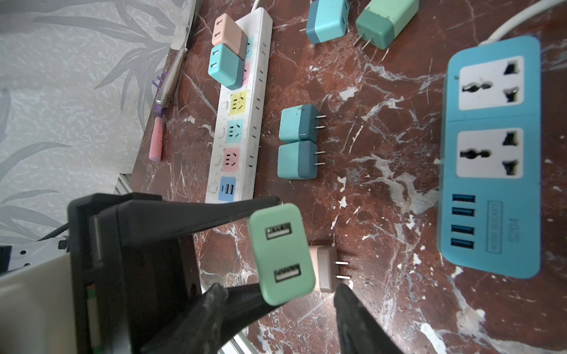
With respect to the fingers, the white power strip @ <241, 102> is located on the left.
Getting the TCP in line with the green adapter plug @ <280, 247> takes 0.1 centimetres to the right and 2.0 centimetres up.
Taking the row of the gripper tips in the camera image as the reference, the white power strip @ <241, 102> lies above it.
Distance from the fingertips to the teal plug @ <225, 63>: 28.8 centimetres.
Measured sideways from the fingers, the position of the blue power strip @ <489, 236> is 14.9 centimetres to the right.
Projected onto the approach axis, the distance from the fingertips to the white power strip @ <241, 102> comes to 26.2 centimetres.
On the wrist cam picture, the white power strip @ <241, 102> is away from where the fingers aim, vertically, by 4.8 centimetres up.
